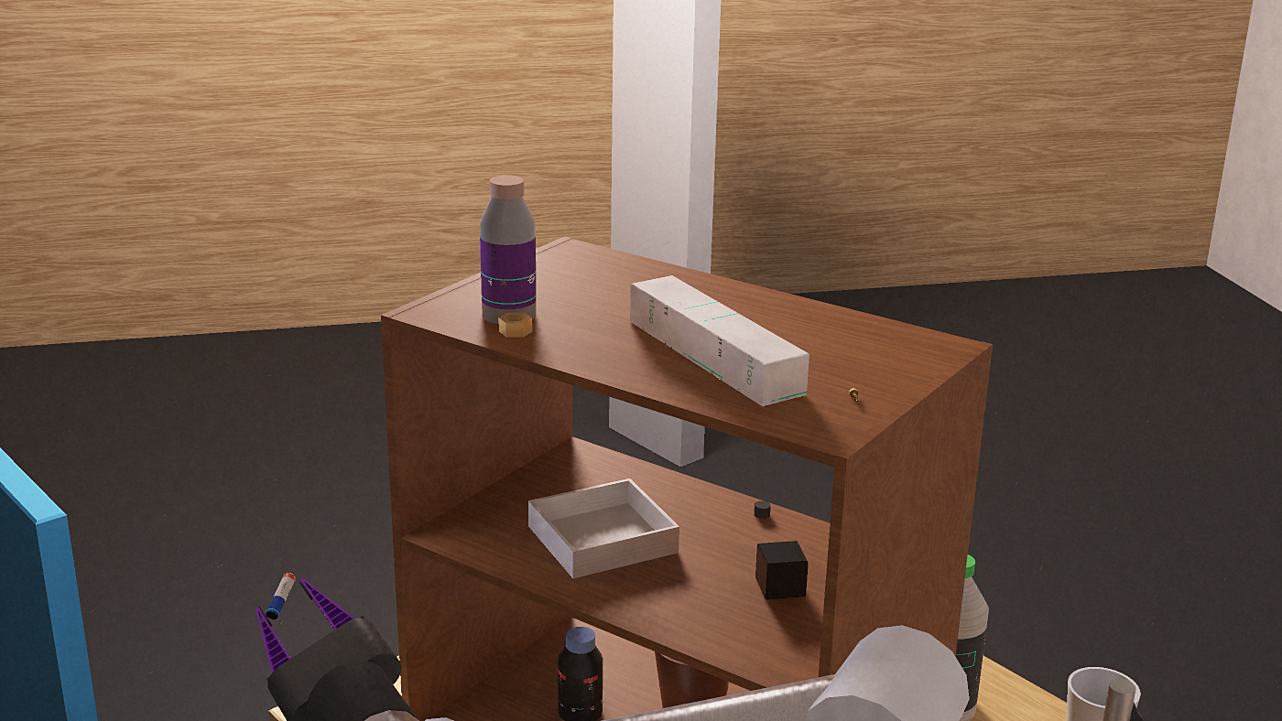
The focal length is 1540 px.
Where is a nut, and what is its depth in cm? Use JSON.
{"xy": [515, 325], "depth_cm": 134.9}
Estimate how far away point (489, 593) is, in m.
1.63
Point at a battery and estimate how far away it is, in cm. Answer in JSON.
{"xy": [280, 596], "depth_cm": 129.9}
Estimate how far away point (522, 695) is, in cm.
163.7
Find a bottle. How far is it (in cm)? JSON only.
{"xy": [507, 252], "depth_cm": 135.3}
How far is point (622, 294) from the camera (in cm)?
145.6
